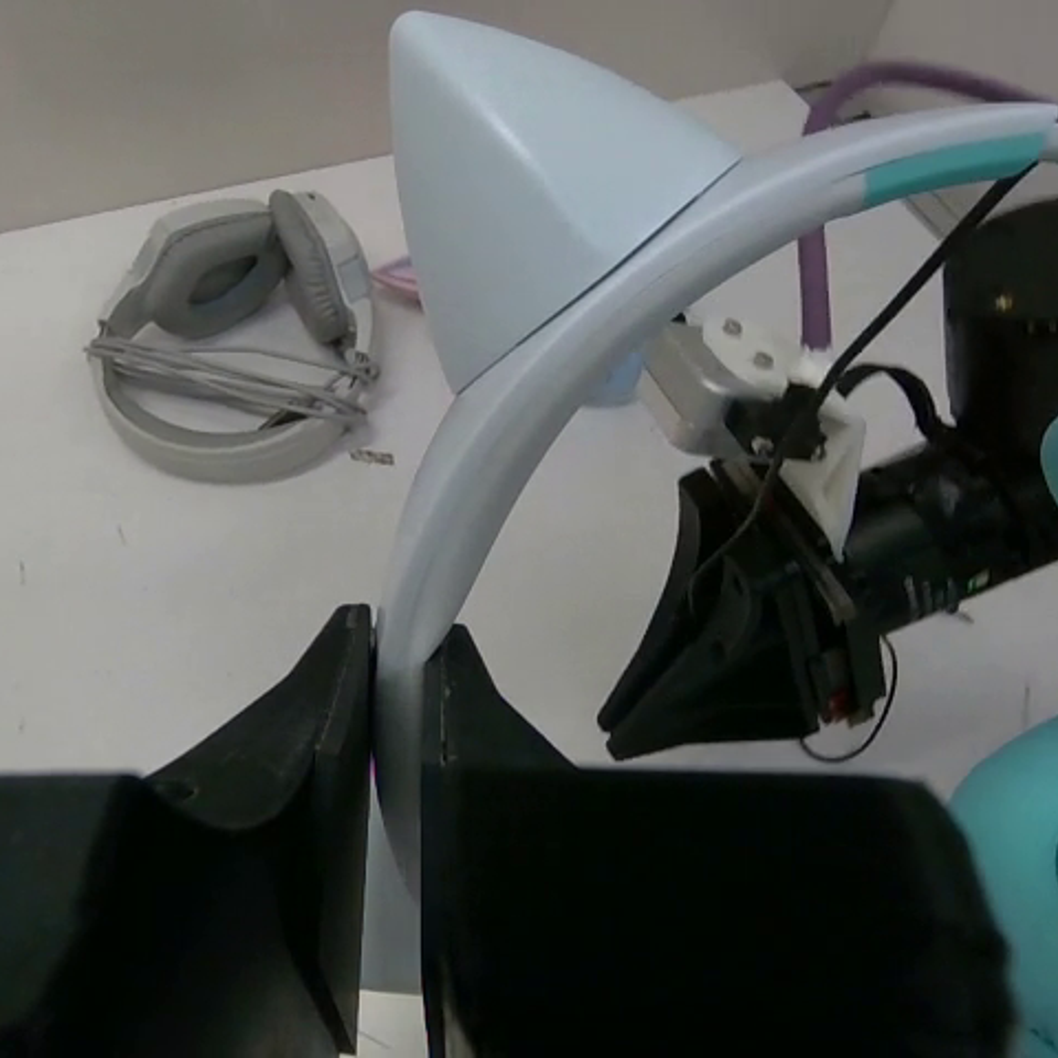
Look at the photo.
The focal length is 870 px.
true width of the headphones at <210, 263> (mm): 189
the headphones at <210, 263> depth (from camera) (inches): 23
